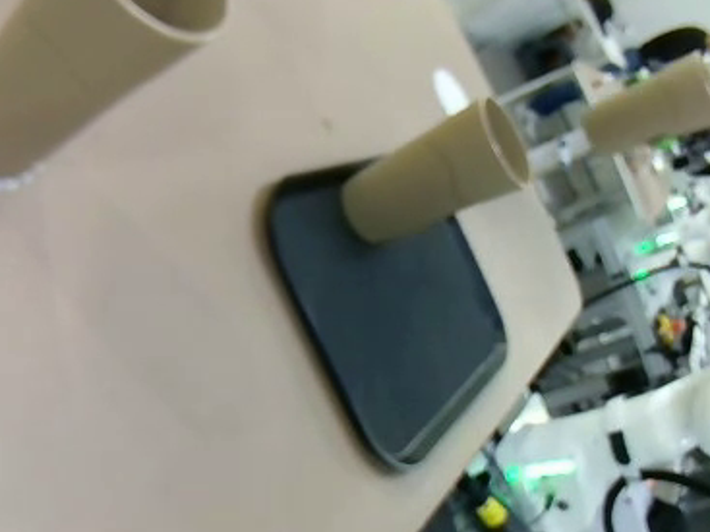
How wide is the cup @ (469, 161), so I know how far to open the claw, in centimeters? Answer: about 6.9 cm
